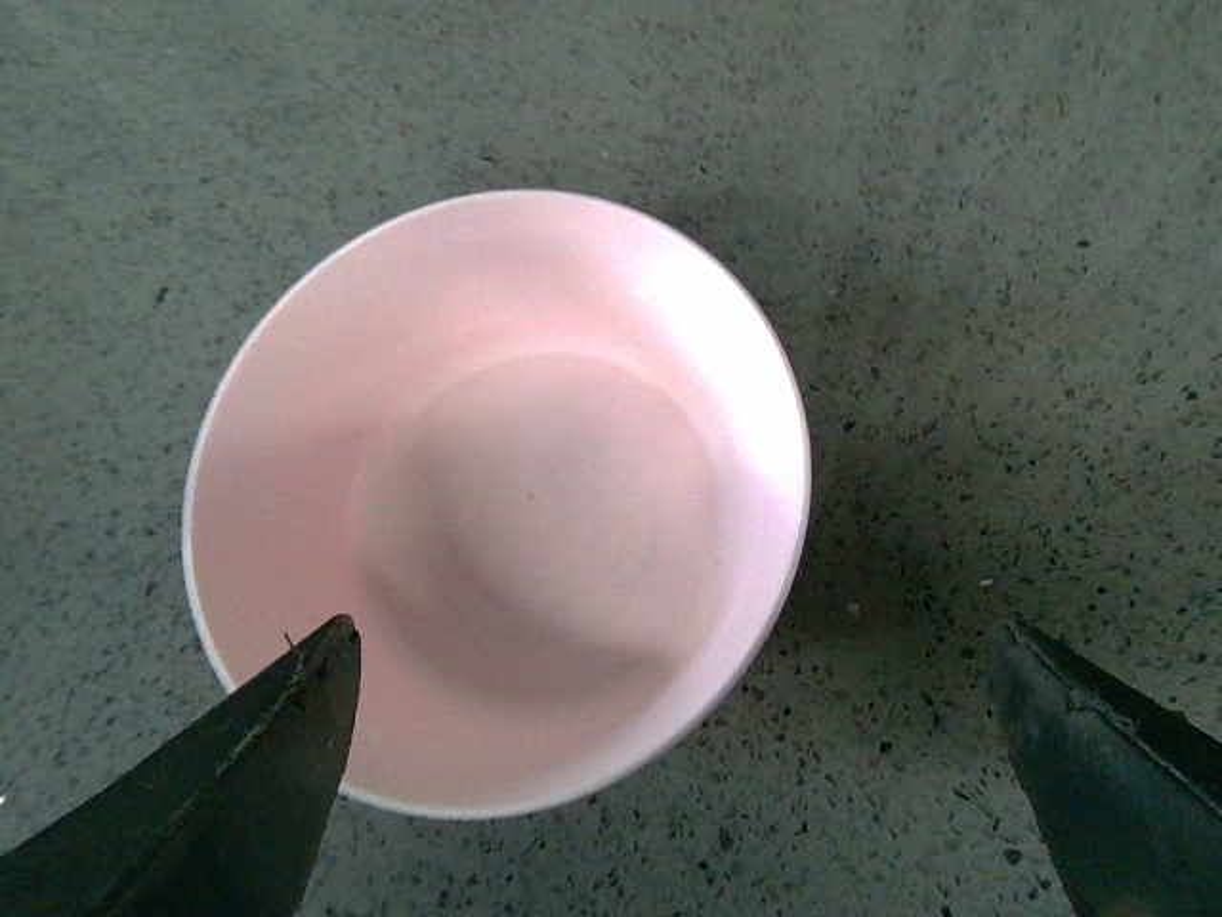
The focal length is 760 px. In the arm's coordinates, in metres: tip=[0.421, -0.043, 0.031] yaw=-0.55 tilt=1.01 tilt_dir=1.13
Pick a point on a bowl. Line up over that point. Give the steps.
Bowl: at (506, 440)
Going straight down, the gripper lands at: (687, 688)
Error right in the picture ≈ -0.044 m
Error up in the picture ≈ 0.066 m
Picture right, in the arm's axes = (cos(yaw), sin(yaw)) = (cos(-0.55), sin(-0.55)) = (0.853, -0.523)
Picture up, in the arm's axes = (-sin(yaw), cos(yaw)) = (0.523, 0.853)
Move = error right · picture right + error up · picture up = -0.044 · (0.853, -0.523) + 0.066 · (0.523, 0.853) = (-0.003, 0.079) m
Goal = tip + move = (0.421, -0.043) + (-0.003, 0.079) = (0.418, 0.036) m
Distance to move = √((-0.003)² + 0.079²) = 0.079 m
Lined up to begin with (within 0.02 m)? 0.079 ≥ 0.02, so no
